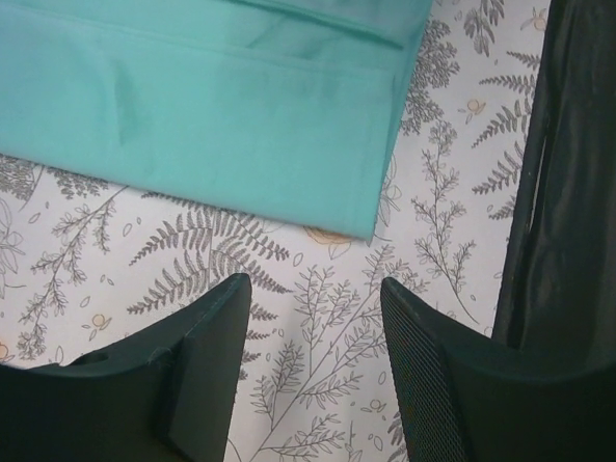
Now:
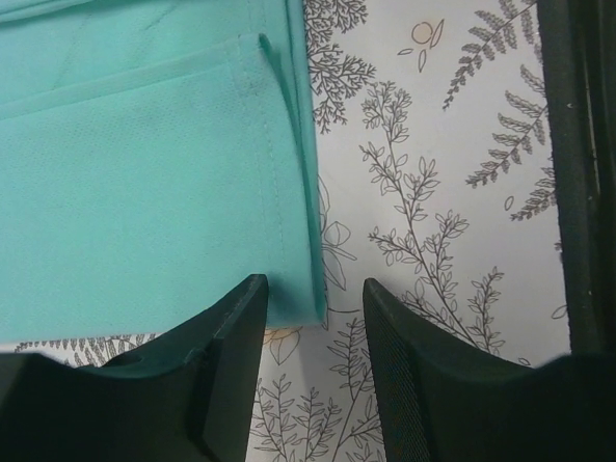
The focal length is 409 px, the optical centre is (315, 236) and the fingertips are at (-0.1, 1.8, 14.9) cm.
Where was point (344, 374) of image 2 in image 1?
[369, 276]
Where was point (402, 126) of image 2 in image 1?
[448, 148]
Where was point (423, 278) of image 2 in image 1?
[433, 234]
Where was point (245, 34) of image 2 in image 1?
[383, 71]
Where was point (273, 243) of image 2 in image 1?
[355, 185]
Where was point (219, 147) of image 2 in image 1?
[342, 123]
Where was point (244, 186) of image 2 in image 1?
[349, 148]
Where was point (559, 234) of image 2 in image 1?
[509, 233]
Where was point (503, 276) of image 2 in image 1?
[475, 246]
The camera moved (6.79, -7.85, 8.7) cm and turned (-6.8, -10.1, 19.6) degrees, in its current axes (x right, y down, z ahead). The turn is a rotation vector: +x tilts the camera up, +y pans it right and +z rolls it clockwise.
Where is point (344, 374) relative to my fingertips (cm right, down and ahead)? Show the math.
Match in image 1: (369, 276)
Lens distortion: small
Without the rotation = (369, 276) rotated by (6.8, 10.1, -19.6) degrees = (446, 195)
Disparity in y = 195 - 374 = -179 px
Pixels from centre = 195 - 236 = -41 px
Depth = (focal length * move down - pixels from centre * move ahead) / disparity = (409 * (-7.85) - (-41) * 8.7) / (-179) = (-3210.65 - (-356.7)) / (-179) = -2853.95 / (-179) = 15.9 cm
Right of the camera = (x - centre x) * depth / focal length = (344 - 315) * 15.9 / 409 = 1.1 cm
Down from the camera = (y - centre y) * depth / focal length = (374 - 236) * 15.9 / 409 = 5.4 cm
Offset = (right, down, depth) - fingertips = (1.1, 5.4, 15.9) - (-0.1, 1.8, 14.9) = (1.2, 3.6, 1.0) cm
Would the fingertips close on that exact spot? no
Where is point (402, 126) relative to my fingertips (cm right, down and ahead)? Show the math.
Match in image 1: (448, 148)
Lens distortion: small
Without the rotation = (448, 148) rotated by (6.8, 10.1, -19.6) degrees = (488, 30)
Disparity in y = 30 - 126 = -96 px
Pixels from centre = 30 - 236 = -206 px
Depth = (focal length * move down - pixels from centre * move ahead) / disparity = (409 * (-7.85) - (-206) * 8.7) / (-96) = (-3210.65 - (-1792.2)) / (-96) = -1418.45 / (-96) = 14.8 cm
Right of the camera = (x - centre x) * depth / focal length = (402 - 315) * 14.8 / 409 = 3.1 cm
Down from the camera = (y - centre y) * depth / focal length = (126 - 236) * 14.8 / 409 = -4.0 cm
Offset = (right, down, depth) - fingertips = (3.1, -4.0, 14.8) - (-0.1, 1.8, 14.9) = (3.2, -5.8, -0.1) cm
Would the fingertips close on that exact spot? no
